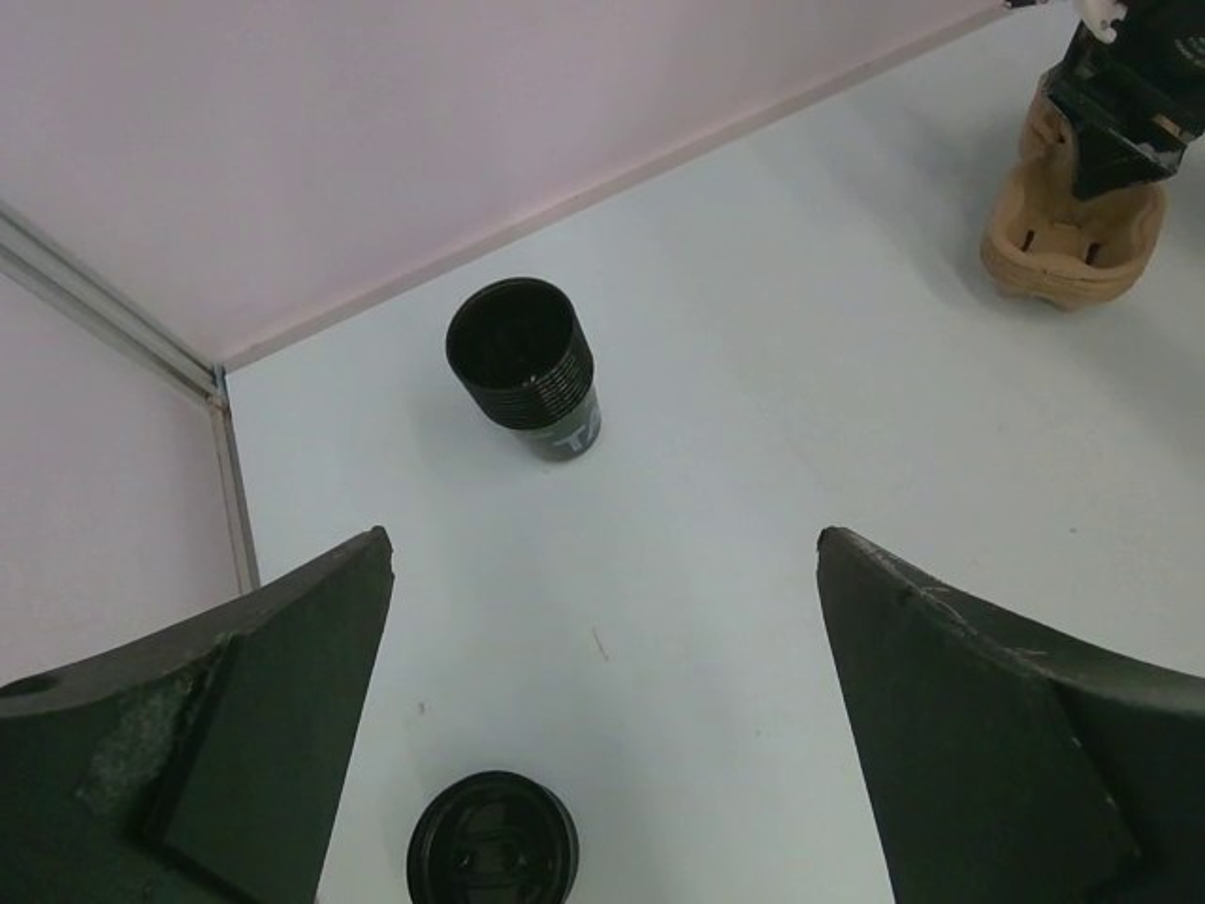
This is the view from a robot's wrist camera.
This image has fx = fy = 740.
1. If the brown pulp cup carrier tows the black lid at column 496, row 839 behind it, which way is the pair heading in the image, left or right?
right
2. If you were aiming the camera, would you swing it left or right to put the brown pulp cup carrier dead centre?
right
